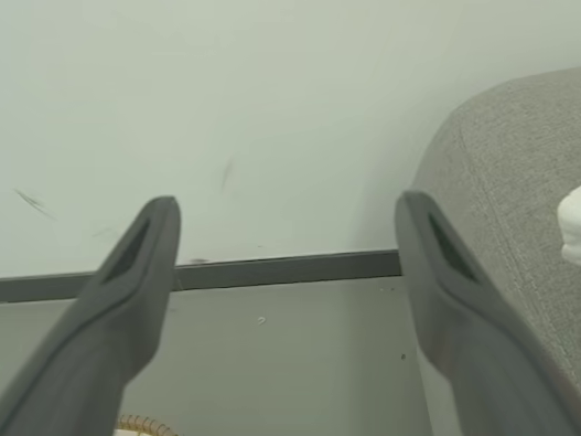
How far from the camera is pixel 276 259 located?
72.1 cm

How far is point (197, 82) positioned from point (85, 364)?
513 mm

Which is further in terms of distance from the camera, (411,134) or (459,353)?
(411,134)

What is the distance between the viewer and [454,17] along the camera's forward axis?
0.500 m

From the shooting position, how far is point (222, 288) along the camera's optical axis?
75.5 centimetres

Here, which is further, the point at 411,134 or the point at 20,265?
the point at 20,265

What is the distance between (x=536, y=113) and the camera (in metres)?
0.366

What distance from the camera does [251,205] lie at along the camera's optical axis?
0.663 meters

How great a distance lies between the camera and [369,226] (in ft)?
2.222

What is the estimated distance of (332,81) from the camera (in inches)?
21.57

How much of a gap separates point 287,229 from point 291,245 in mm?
29

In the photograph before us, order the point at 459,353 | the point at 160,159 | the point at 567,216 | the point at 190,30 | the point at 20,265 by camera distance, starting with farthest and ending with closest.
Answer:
1. the point at 20,265
2. the point at 160,159
3. the point at 190,30
4. the point at 567,216
5. the point at 459,353

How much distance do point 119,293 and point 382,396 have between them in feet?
1.871

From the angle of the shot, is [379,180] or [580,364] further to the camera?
[379,180]

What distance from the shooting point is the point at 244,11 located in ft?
1.654

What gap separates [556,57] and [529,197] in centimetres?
27.7

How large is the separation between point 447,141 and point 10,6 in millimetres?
429

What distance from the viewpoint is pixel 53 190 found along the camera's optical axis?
2.163 ft

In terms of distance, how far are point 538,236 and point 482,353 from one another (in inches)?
9.46

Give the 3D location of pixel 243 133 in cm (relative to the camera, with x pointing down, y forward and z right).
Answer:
(-9.3, 59.5, -5.1)

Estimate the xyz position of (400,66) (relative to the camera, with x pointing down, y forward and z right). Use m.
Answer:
(-0.147, 0.535, 0.108)

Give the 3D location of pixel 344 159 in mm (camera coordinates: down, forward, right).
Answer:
(-65, 612, 60)

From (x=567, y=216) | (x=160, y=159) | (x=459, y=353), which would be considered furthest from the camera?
(x=160, y=159)
